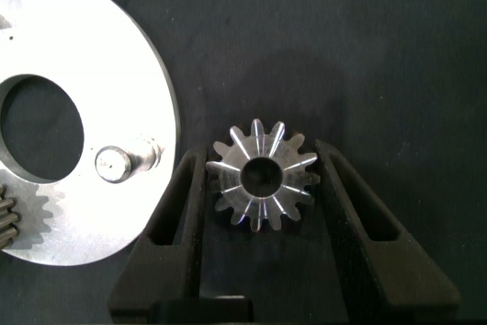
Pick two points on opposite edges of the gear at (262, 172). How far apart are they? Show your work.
Actual span: about 4.1 cm
Edges: (256, 119), (269, 222)
Span in the image = sqrt((269 - 256)^2 + (222 - 119)^2) = 104 px
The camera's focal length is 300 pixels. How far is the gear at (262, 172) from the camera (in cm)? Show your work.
Distance = focal length * actual span / span in the image = 300 * 4.1 / 104 = 11.8 cm
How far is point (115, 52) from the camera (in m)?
0.125
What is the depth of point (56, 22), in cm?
12.6
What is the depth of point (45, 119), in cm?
14.3
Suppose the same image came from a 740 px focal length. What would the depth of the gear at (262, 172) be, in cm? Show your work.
Distance = focal length * actual span / span in the image = 740 * 4.1 / 104 = 29.2 cm
